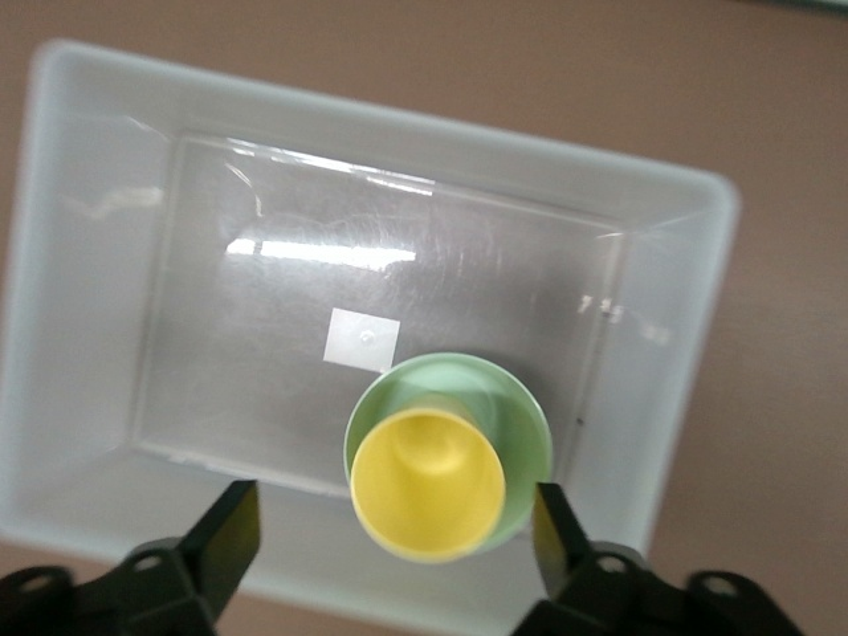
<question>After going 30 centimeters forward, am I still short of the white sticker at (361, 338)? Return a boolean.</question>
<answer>False</answer>
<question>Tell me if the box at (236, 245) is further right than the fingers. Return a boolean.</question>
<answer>False</answer>
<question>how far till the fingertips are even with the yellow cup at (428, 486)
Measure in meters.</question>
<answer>0.147 meters.</answer>
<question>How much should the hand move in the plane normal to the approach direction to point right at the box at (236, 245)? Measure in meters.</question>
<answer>0.117 meters left, 0.098 meters up.</answer>
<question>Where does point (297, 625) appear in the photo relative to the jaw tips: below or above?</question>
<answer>Below.</answer>
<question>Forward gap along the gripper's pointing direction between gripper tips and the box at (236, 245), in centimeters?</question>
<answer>18.4 centimeters.</answer>
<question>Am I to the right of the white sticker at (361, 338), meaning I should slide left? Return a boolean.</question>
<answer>True</answer>
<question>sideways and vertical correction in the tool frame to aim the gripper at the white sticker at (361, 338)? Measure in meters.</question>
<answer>0.035 meters left, 0.037 meters up.</answer>
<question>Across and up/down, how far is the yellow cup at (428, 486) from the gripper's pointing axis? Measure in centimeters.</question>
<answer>1.0 centimeters right, 5.1 centimeters down.</answer>
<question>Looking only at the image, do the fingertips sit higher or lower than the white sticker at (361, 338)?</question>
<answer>Lower.</answer>
